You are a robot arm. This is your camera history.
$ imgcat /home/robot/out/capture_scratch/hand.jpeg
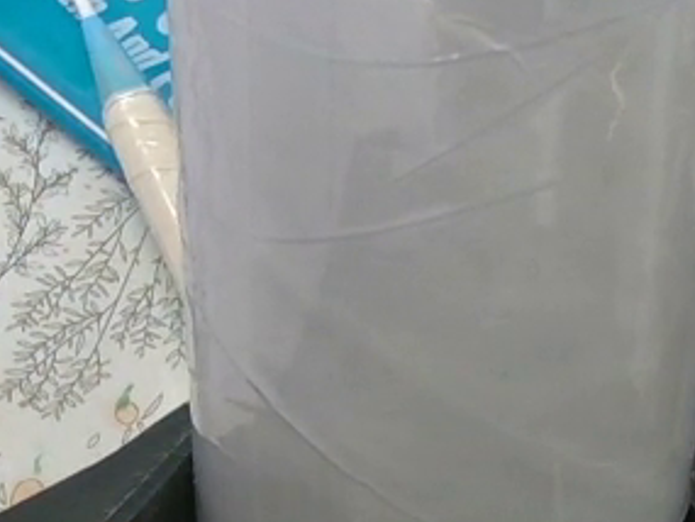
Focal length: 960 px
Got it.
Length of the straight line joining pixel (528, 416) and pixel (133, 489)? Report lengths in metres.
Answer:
0.05m
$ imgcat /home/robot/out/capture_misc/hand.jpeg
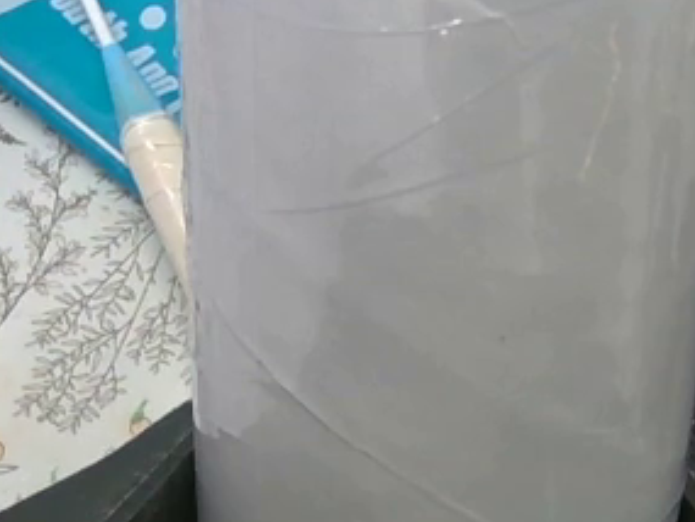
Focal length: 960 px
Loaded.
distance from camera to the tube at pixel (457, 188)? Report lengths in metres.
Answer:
0.08m
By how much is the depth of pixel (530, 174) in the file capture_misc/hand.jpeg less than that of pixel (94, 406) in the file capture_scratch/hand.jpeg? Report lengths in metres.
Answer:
0.28m
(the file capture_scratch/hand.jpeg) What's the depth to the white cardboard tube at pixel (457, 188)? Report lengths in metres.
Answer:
0.07m
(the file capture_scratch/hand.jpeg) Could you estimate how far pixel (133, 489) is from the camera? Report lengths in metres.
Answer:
0.10m
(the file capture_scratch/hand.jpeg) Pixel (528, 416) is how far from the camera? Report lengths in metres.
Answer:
0.08m
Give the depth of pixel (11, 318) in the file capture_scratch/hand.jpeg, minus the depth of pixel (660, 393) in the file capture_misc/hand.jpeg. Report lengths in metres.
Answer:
0.28m
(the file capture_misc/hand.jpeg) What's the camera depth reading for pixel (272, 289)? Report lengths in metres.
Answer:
0.09m
